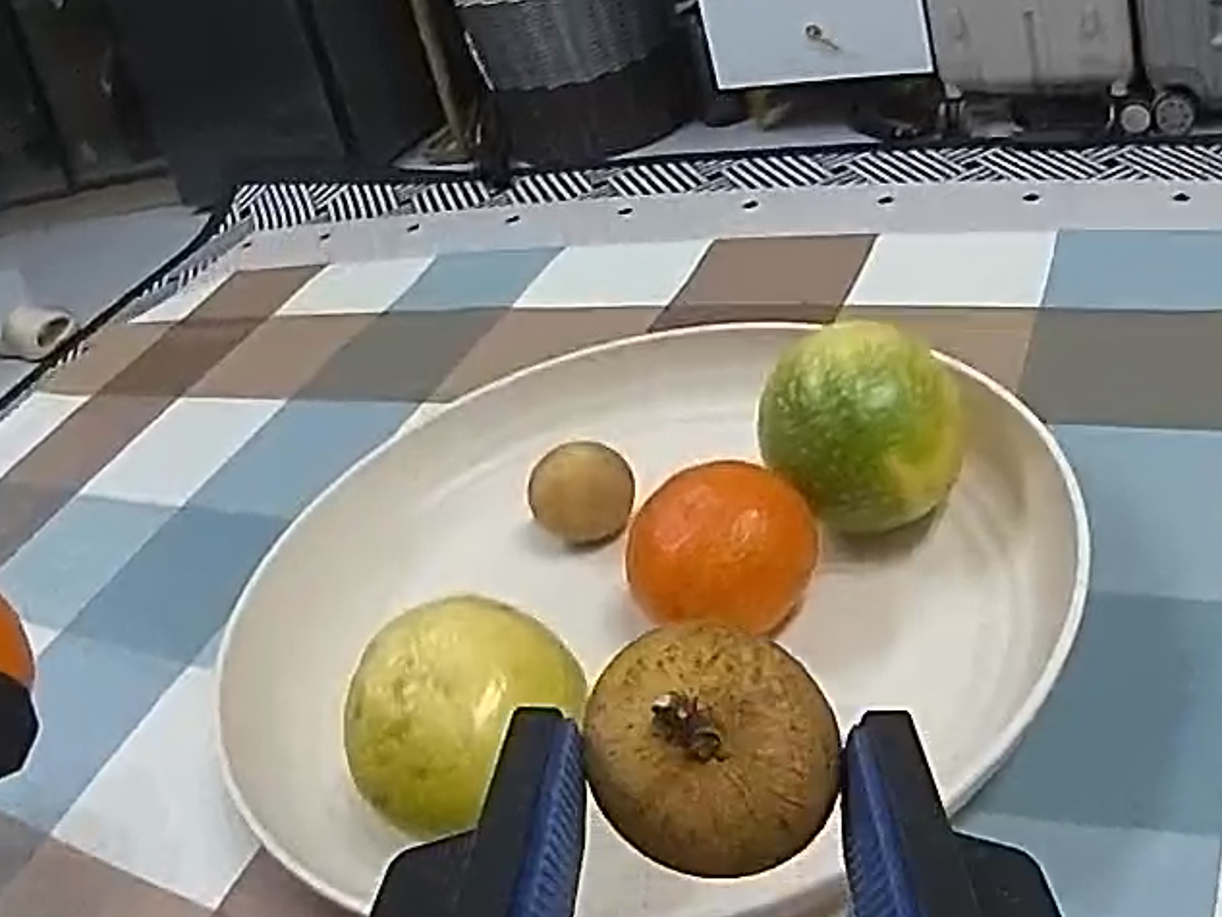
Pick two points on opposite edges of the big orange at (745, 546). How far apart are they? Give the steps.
Actual size ≈ 4.3 cm
Opposite edges: (629, 533), (817, 554)
Size in pixels = √((817 - 629)² + (554 - 533)²) = 189 px
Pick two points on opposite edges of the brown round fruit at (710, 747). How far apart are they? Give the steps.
Actual size ≈ 2.7 cm
Opposite edges: (710, 624), (710, 875)
Size in pixels = 875 - 624 = 251 px
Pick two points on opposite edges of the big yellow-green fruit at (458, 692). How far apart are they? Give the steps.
Actual size ≈ 4.9 cm
Opposite edges: (361, 794), (531, 617)
Size in pixels = √((531 - 361)² + (794 - 617)²) = 245 px
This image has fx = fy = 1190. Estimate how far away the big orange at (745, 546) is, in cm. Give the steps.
Distance from the camera = focal length · actual size / size in pixels = 1190 · 4.3 / 189 = 27.1 cm
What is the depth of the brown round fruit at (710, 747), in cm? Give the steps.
Distance from the camera = focal length · actual size / size in pixels = 1190 · 2.7 / 251 = 12.8 cm
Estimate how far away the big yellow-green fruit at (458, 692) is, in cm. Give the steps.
Distance from the camera = focal length · actual size / size in pixels = 1190 · 4.9 / 245 = 23.8 cm
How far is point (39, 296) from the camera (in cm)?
234.6
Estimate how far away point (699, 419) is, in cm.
35.4
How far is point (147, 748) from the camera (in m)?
0.29
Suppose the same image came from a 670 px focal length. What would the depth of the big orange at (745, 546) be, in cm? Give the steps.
Distance from the camera = focal length · actual size / size in pixels = 670 · 4.3 / 189 = 15.2 cm
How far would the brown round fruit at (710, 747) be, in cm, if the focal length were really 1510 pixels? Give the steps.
Distance from the camera = focal length · actual size / size in pixels = 1510 · 2.7 / 251 = 16.2 cm
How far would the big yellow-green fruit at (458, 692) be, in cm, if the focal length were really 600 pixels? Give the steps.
Distance from the camera = focal length · actual size / size in pixels = 600 · 4.9 / 245 = 12.0 cm
